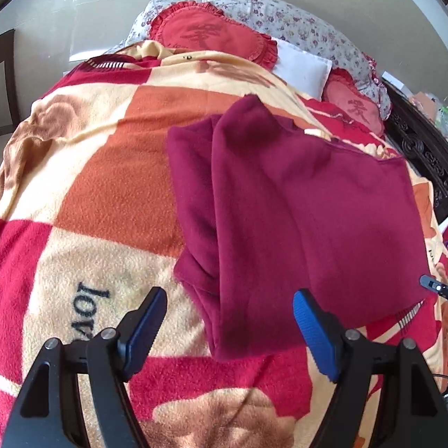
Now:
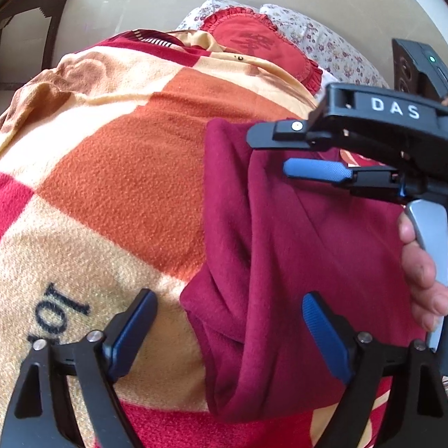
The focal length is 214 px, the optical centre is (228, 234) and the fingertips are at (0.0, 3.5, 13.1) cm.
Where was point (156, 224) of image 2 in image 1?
[144, 223]
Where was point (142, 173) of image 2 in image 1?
[126, 190]
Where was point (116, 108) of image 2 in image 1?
[93, 142]
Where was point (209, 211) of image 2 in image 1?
[180, 206]
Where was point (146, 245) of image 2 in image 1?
[140, 238]
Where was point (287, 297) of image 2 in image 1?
[252, 255]
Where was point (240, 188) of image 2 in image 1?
[201, 181]
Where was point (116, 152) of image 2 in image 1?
[103, 180]
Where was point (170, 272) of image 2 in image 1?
[163, 253]
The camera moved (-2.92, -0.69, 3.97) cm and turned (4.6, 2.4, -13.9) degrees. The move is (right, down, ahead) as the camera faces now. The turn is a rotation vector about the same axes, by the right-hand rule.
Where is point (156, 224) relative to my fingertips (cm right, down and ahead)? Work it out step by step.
In image 1: (144, 223)
Lens distortion: too large to triangulate
Depth by eye: about 12.1 cm
Right of the camera = (x - centre x) * depth / focal length = (156 - 228) * 12.1 / 214 = -4.1 cm
Down from the camera = (y - centre y) * depth / focal length = (224 - 234) * 12.1 / 214 = -0.6 cm
From the fingertips = (right, down, depth) - fingertips = (-4.1, -0.6, 12.1) - (0.0, 3.5, 13.1) = (-4.1, -4.1, -1.0) cm
Between the fingers? no
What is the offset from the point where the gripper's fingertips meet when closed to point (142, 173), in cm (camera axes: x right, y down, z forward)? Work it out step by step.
In image 1: (126, 190)
Lens distortion: too large to triangulate
Depth by eye: about 12.5 cm
Right of the camera: about -5.5 cm
Down from the camera: about -3.9 cm
From the fingertips = (right, down, depth) - fingertips = (-5.5, -3.9, 12.5) - (0.0, 3.5, 13.1) = (-5.5, -7.4, -0.6) cm
Between the fingers? no
